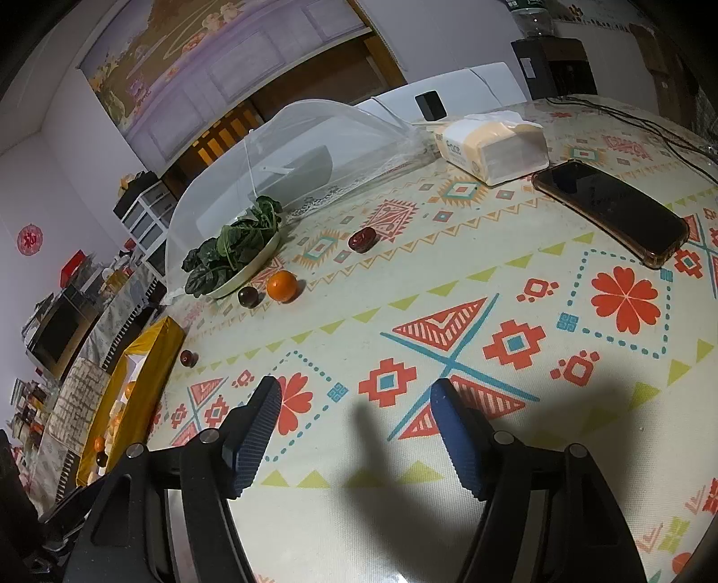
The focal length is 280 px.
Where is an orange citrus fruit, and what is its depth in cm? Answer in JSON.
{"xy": [282, 284], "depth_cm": 26.6}
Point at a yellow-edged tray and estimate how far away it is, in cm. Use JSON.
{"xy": [163, 339], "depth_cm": 33.7}
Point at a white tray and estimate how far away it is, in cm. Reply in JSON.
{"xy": [270, 247], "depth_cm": 38.9}
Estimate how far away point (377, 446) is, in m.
0.134
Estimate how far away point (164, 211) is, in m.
1.278
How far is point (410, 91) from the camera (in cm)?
65.5
